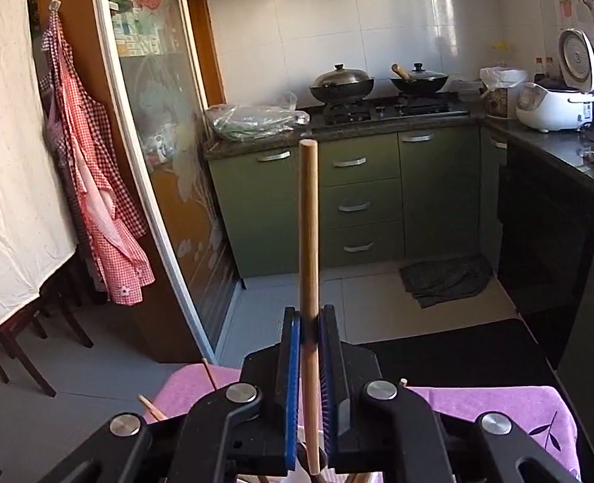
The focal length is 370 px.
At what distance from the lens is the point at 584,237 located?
0.81 meters

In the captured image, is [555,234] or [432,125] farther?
[432,125]

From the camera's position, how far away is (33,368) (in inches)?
53.50

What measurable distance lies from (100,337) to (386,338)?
1.50 meters

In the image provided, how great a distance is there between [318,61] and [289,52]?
17.4 centimetres

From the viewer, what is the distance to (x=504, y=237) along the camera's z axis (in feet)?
4.56

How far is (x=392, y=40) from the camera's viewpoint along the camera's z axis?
1811mm

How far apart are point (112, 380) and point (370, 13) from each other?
7.567 ft

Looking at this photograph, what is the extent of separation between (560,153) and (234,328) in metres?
1.54

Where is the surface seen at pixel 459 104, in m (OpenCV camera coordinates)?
(0.805, -0.673, 1.626)

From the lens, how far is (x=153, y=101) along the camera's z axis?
1235 millimetres

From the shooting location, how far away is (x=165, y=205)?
1.26 metres

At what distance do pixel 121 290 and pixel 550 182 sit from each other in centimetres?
144.1

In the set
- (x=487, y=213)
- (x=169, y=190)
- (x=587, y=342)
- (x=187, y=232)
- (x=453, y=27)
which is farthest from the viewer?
(x=453, y=27)

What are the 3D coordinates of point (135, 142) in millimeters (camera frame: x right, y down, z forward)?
(-500, -301, 1043)

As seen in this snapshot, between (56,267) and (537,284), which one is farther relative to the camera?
(537,284)

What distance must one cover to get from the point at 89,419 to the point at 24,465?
41.9cm

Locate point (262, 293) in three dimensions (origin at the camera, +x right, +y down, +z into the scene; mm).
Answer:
(-183, 277, 1955)

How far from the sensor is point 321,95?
1.67 m

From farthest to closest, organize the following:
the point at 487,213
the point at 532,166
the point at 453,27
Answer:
1. the point at 453,27
2. the point at 487,213
3. the point at 532,166

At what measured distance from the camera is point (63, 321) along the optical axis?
1975 millimetres

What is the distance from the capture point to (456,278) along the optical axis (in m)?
1.74

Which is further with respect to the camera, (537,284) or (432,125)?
(432,125)
